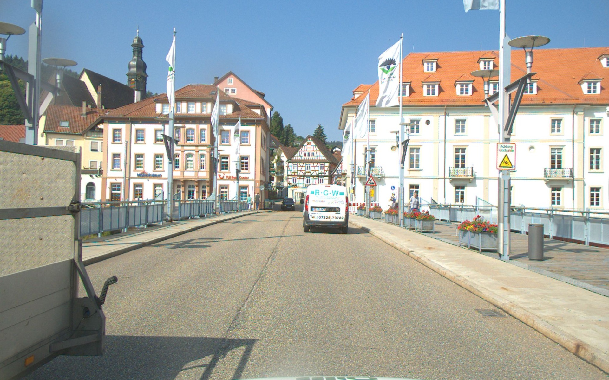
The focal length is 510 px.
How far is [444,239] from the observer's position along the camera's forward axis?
16271 mm

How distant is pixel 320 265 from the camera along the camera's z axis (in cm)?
1038

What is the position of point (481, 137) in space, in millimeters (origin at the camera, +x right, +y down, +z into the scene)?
(17072, -4719, 50856)

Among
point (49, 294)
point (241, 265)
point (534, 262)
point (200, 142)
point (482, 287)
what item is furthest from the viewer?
point (200, 142)

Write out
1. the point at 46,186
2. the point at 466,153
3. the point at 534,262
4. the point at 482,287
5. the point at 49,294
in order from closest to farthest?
the point at 49,294, the point at 46,186, the point at 482,287, the point at 534,262, the point at 466,153

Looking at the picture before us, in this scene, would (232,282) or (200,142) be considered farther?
(200,142)

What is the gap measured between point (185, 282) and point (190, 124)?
184 ft

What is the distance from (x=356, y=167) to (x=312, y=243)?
3832cm

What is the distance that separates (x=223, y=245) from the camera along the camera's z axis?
534 inches

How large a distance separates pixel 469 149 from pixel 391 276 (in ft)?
146

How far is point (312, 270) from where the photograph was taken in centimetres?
987

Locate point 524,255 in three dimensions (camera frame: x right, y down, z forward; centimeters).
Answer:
(510, 155, 1213)

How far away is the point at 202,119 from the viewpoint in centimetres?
6202

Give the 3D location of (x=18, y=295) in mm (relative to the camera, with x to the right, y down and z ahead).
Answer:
(-1718, 610, 3024)

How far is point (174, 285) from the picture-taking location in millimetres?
7789

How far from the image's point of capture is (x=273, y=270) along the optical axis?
943 cm

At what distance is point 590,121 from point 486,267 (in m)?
52.0

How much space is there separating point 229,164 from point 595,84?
1598 inches

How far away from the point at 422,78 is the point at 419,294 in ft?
167

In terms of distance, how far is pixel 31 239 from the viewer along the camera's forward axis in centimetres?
379

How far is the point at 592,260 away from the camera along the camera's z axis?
37.1 feet

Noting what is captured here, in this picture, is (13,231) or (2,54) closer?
(13,231)

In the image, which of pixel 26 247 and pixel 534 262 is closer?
pixel 26 247
